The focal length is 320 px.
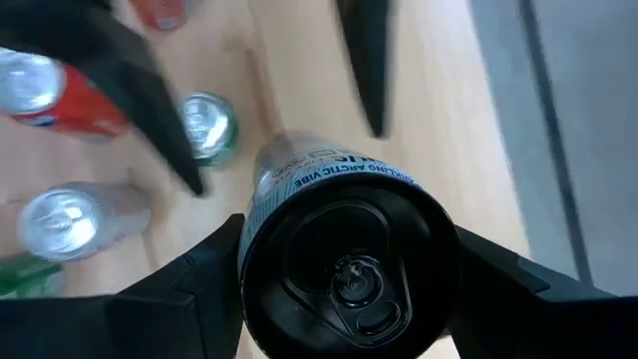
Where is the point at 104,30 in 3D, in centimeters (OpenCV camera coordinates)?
(-6.5, -4.5, 9.8)

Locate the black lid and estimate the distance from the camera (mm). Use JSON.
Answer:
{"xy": [349, 260], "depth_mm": 77}

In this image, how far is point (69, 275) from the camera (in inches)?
13.91

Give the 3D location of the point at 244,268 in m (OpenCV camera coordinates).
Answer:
(-0.016, 0.021, 0.073)

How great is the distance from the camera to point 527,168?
1449 millimetres

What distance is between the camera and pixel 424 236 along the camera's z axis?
0.08 m

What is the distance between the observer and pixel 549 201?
146.4 cm

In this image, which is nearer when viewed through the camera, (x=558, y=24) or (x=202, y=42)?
(x=202, y=42)

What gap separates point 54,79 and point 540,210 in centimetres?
172.8

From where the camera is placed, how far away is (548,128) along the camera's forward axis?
148.1cm

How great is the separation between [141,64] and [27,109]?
0.21 metres

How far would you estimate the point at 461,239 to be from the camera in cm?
8.5

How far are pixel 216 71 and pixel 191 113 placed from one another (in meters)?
0.15

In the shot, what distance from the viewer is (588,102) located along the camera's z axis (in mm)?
1529

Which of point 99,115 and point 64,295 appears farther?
point 64,295

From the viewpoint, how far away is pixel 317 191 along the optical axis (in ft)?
0.24

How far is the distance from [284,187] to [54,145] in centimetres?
39.9

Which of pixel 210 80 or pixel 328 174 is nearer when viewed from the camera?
pixel 328 174
